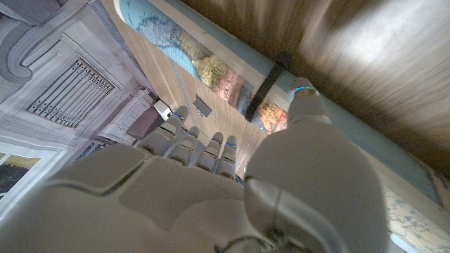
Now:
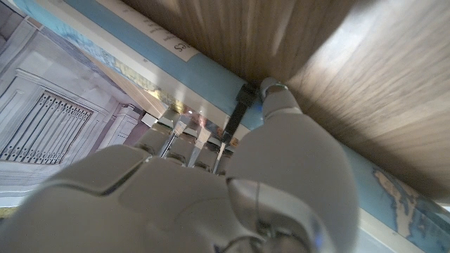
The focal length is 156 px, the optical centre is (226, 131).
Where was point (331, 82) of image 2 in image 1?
[363, 70]
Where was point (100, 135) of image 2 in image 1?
[115, 110]
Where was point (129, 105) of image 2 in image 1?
[146, 89]
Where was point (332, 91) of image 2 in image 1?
[364, 78]
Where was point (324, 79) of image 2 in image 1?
[356, 67]
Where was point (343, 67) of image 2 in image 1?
[375, 58]
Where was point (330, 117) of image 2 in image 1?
[353, 104]
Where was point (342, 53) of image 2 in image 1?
[377, 45]
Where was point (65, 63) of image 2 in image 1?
[101, 36]
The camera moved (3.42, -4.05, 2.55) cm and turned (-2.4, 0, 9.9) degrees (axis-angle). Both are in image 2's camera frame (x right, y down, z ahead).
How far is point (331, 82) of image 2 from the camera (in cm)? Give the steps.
Match in image 1: (363, 70)
Lens distortion: small
Without the rotation = (363, 70) rotated by (2.4, 0, -9.9) degrees = (352, 39)
Parallax in y = 39 - 82 = -43 px
Pixels from centre = 39 - 131 = -92 px
Depth = (focal length · move down - pixels from centre · move ahead) / parallax = (156 · (-4.05) - (-92) · 2.55) / (-43) = (-631.8 - (-234.6)) / (-43) = -397.2 / (-43) = 9.2 cm
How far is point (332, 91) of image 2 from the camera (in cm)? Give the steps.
Match in image 1: (364, 78)
Lens distortion: small
Without the rotation = (364, 78) rotated by (2.4, 0, -9.9) degrees = (355, 47)
Parallax in y = 47 - 91 = -44 px
Pixels from centre = 47 - 131 = -84 px
Depth = (focal length · move down - pixels from centre · move ahead) / parallax = (156 · (-4.05) - (-84) · 2.55) / (-44) = (-631.8 - (-214.2)) / (-44) = -417.6 / (-44) = 9.5 cm
